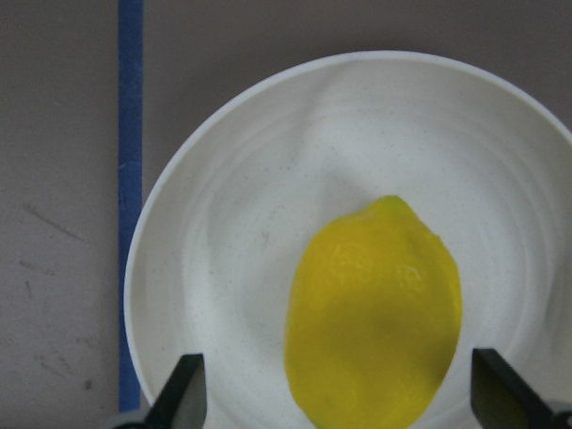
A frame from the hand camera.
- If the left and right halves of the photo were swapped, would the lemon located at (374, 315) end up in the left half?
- yes
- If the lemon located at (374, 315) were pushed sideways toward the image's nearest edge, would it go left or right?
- right
